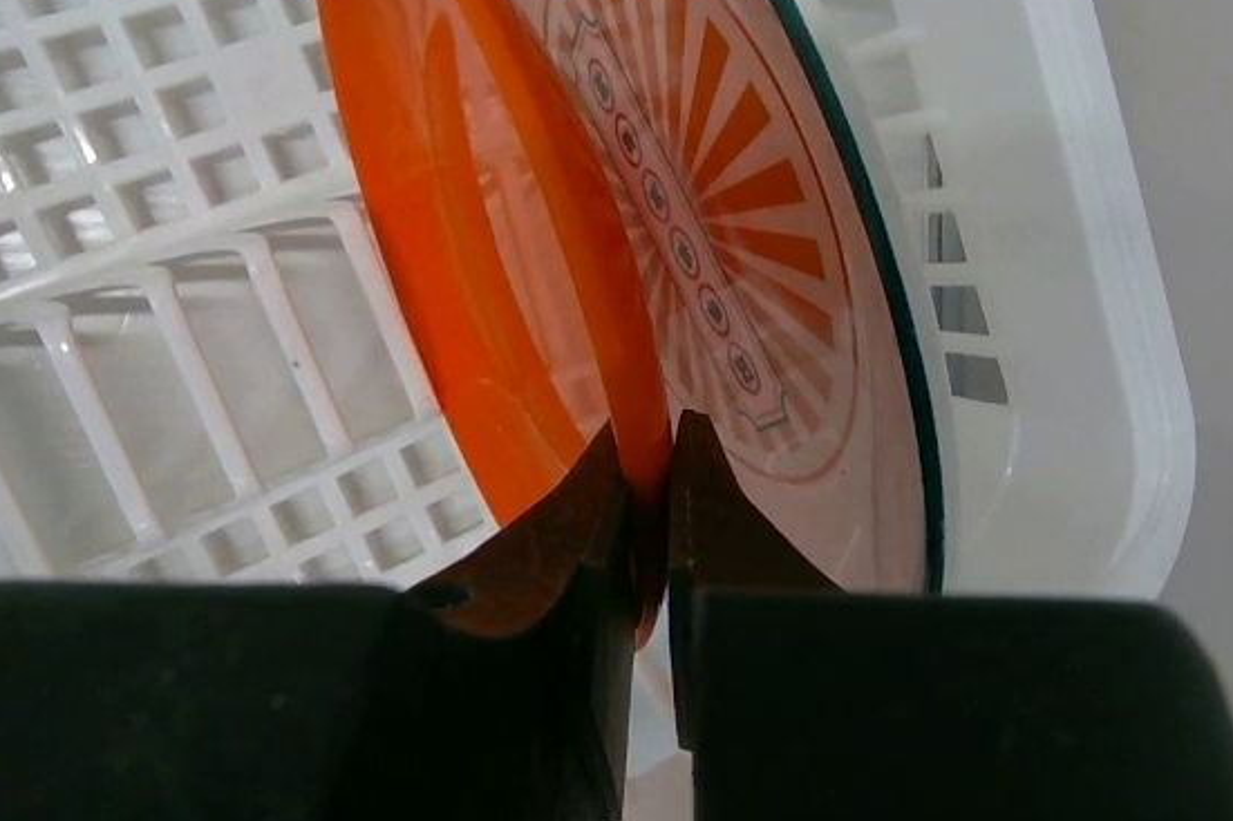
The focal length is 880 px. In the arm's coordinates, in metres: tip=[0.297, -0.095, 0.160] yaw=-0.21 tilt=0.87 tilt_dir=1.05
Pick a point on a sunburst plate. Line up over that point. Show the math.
Sunburst plate: at (730, 191)
Spot straight below the gripper: (530, 354)
Offset right in the picture: about 0.018 m
Offset up in the picture: about 0.043 m
Picture right, in the arm's axes = (cos(yaw), sin(yaw)) = (cos(-0.21), sin(-0.21)) = (0.978, -0.208)
Picture up, in the arm's axes = (-sin(yaw), cos(yaw)) = (0.208, 0.978)
Move = offset right * picture right + offset up * picture up = 0.018 * (0.978, -0.208) + 0.043 * (0.208, 0.978) = (0.027, 0.038) m
New position = tip + move = (0.297, -0.095) + (0.027, 0.038) = (0.324, -0.057) m
Length of the move = sqrt(0.027^2 + 0.038^2) = 0.047 m
Lined up to begin with (within 0.02 m)? 0.047 >= 0.02, so no
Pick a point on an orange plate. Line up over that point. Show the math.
Orange plate: at (484, 260)
Spot straight below the gripper: (530, 354)
Offset right in the picture: about -0.023 m
Offset up in the picture: about 0.030 m
Picture right, in the arm's axes = (cos(yaw), sin(yaw)) = (cos(-0.21), sin(-0.21)) = (0.978, -0.208)
Picture up, in the arm's axes = (-sin(yaw), cos(yaw)) = (0.208, 0.978)
Move = offset right * picture right + offset up * picture up = -0.023 * (0.978, -0.208) + 0.030 * (0.208, 0.978) = (-0.016, 0.034) m
New position = tip + move = (0.297, -0.095) + (-0.016, 0.034) = (0.281, -0.061) m
Length of the move = sqrt((-0.016)^2 + 0.034^2) = 0.038 m
Lined up to begin with (within 0.02 m)? 0.038 >= 0.02, so no
